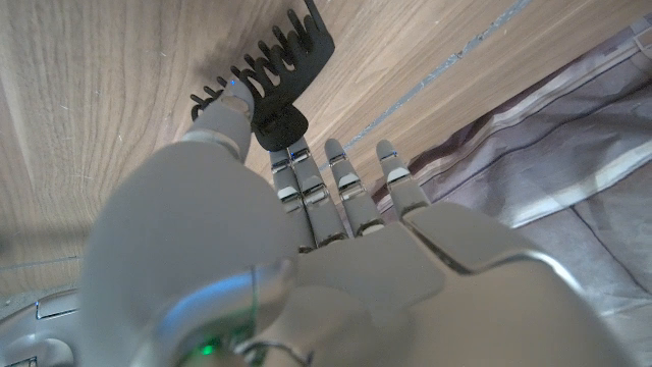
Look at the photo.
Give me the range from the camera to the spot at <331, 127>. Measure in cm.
Approximately 33.0 cm

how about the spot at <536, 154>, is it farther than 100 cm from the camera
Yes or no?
No

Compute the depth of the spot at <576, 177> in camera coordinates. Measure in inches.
Approximately 15.4 in

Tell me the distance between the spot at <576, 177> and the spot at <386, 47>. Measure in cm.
Approximately 42.0 cm

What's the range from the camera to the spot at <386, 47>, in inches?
Approximately 9.1 in

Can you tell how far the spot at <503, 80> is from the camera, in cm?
Approximately 37.3 cm

